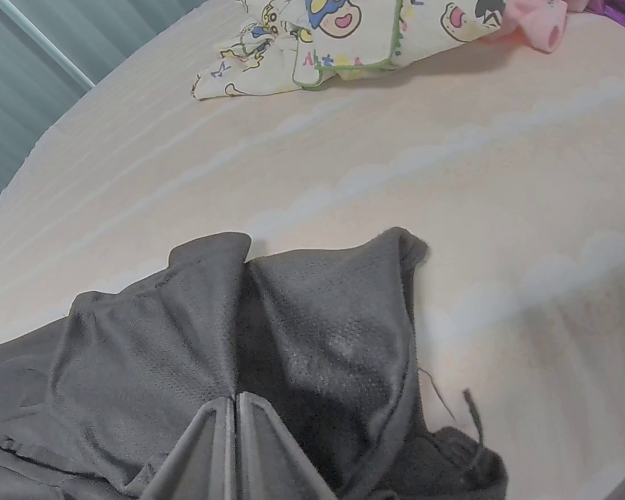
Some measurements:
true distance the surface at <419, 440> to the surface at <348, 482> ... 2.6 cm
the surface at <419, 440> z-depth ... 8.7 cm
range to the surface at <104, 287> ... 18.5 cm
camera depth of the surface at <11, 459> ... 11.0 cm
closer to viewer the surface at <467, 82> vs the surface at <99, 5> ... the surface at <467, 82>
